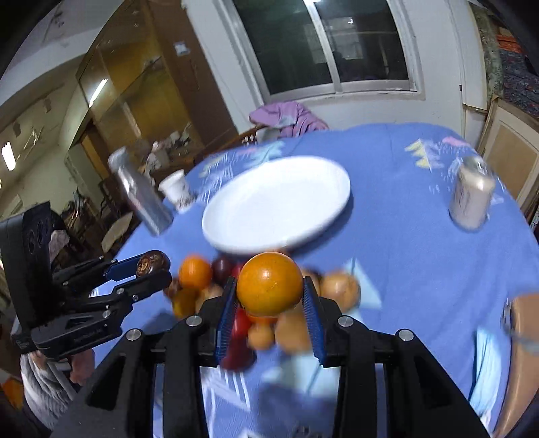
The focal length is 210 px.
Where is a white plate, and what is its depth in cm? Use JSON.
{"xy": [276, 206], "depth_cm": 36.2}
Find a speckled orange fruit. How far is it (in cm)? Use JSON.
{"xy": [270, 282], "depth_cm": 10.3}
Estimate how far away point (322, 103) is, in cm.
115.6
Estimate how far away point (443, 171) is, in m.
0.284
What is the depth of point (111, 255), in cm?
143.7
